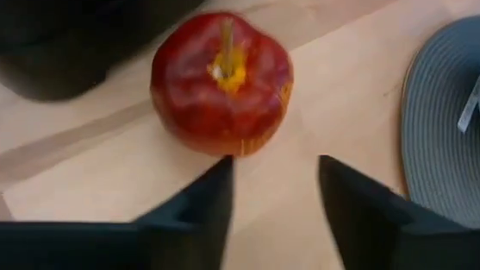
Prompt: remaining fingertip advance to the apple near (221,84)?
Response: 1.4 cm.

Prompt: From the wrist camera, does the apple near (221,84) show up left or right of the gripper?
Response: Left.

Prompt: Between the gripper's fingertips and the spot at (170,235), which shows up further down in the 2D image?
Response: The spot at (170,235).

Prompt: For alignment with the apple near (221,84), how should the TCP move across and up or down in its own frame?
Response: Left 2.2 cm / up 2.9 cm.

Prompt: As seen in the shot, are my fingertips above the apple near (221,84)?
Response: No.

